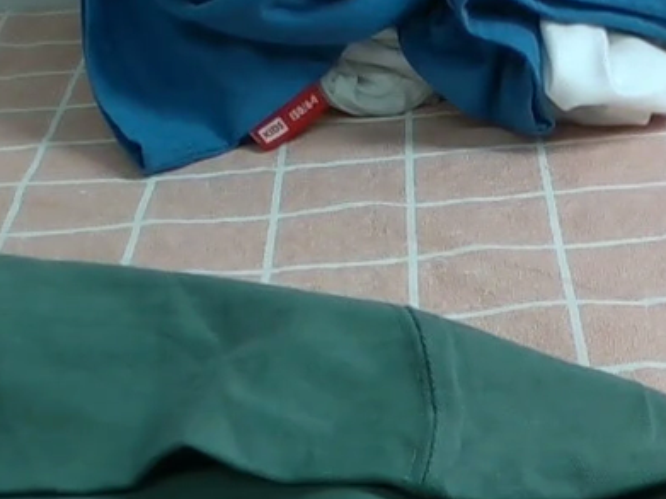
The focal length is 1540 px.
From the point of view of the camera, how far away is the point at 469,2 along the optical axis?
0.549 metres

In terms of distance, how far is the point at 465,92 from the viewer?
1.878ft

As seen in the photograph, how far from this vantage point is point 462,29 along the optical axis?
563mm

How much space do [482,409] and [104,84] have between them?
0.844ft

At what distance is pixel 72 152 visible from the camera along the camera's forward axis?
2.006 feet

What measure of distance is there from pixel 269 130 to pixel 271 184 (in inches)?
1.35

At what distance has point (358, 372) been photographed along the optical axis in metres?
0.425

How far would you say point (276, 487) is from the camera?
393mm

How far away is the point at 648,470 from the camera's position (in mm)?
367

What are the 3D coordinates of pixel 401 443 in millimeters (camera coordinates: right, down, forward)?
(17, 50, 393)

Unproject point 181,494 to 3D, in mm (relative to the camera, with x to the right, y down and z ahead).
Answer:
(-40, 64, 399)

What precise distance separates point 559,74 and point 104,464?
228 mm

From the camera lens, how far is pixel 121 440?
413 mm

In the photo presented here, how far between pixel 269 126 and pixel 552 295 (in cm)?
16.2

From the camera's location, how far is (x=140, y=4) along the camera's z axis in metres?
0.591

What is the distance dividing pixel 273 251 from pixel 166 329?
7.5 cm

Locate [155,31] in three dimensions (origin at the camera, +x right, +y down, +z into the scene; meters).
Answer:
(-0.066, -0.081, 0.591)
